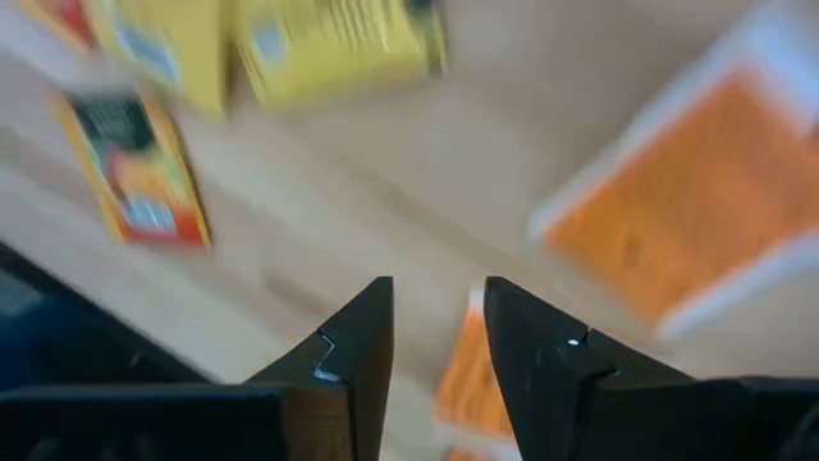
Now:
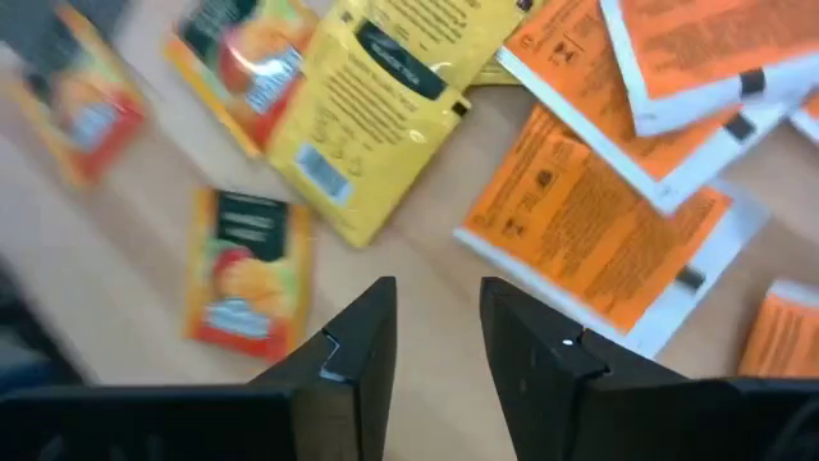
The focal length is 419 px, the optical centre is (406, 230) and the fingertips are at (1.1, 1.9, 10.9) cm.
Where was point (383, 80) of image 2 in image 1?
out of view
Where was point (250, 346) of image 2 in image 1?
[170, 238]
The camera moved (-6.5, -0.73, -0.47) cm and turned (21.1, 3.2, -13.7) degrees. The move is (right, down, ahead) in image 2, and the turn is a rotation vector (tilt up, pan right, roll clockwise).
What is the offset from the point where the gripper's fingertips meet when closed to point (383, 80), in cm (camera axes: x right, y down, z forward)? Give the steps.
Match in image 1: out of view, so can't triangulate
Depth ≈ 16.2 cm
Right of the camera = (x − centre x) × depth ÷ focal length = (383 − 406) × 16.2 ÷ 419 = -0.9 cm
Down from the camera = (y − centre y) × depth ÷ focal length = (80 − 230) × 16.2 ÷ 419 = -5.8 cm
Offset = (right, down, depth) − fingertips = (-0.9, -5.8, 16.2) − (1.1, 1.9, 10.9) = (-2.0, -7.7, 5.3) cm
Would closing now pinch that exact spot? no
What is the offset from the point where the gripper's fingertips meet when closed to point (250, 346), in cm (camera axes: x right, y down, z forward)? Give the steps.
Match in image 1: (170, 238)
Lens distortion: small
Without the rotation = (170, 238) rotated by (-21.1, -3.2, 13.7) degrees = (110, 335)
Disparity in x = 110 − 250 = -140 px
Pixels from centre = 110 − 406 = -296 px
Depth = (focal length × move right − pixels from centre × move ahead) ÷ disparity = (419 × (-6.5) − (-296) × (-0.47)) ÷ (-140) = (-2723.5 − 139.12) ÷ (-140) = -2862.62 ÷ (-140) = 20.4 cm
Right of the camera = (x − centre x) × depth ÷ focal length = (250 − 406) × 20.4 ÷ 419 = -7.6 cm
Down from the camera = (y − centre y) × depth ÷ focal length = (346 − 230) × 20.4 ÷ 419 = 5.6 cm
Offset = (right, down, depth) − fingertips = (-7.6, 5.6, 20.4) − (1.1, 1.9, 10.9) = (-8.7, 3.7, 9.5) cm
Would closing now pinch that exact spot? no
